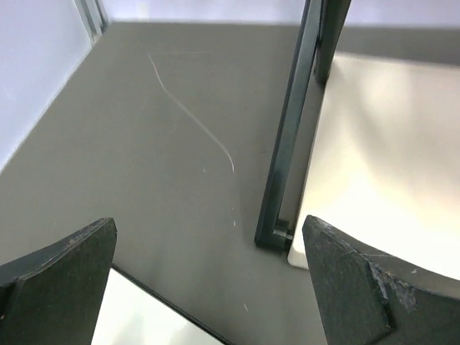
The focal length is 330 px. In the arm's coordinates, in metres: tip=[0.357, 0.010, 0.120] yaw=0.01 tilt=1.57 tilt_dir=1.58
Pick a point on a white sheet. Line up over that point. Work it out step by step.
White sheet: at (387, 176)
Where the gripper would land: (219, 307)
Offset right in the image: about 0.136 m
Offset up in the image: about 0.088 m
Image right, in the arm's axes = (cos(yaw), sin(yaw)) = (cos(0.01), sin(0.01)) = (1.000, 0.010)
Image up, in the arm's axes = (-sin(yaw), cos(yaw)) = (-0.010, 1.000)
Move = offset right * image right + offset up * image up = 0.136 * (1.000, 0.010) + 0.088 * (-0.010, 1.000) = (0.135, 0.089) m
Goal = tip + move = (0.357, 0.010) + (0.135, 0.089) = (0.492, 0.099) m
Distance to move = sqrt(0.135^2 + 0.089^2) = 0.162 m
Already lined up (within 0.02 m)? 0.162 >= 0.02, so no
